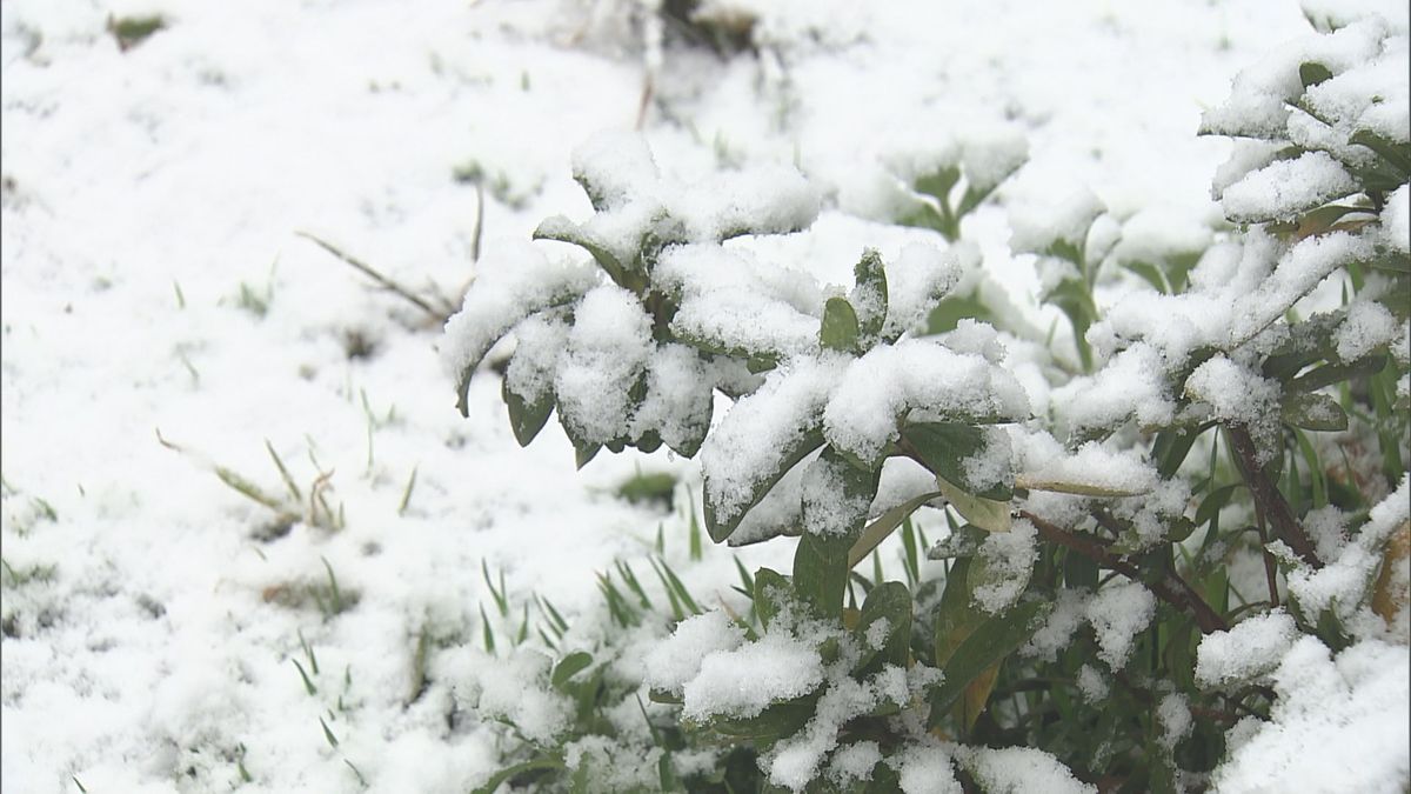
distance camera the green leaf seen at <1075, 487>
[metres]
0.494
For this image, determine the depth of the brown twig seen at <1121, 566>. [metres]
0.536
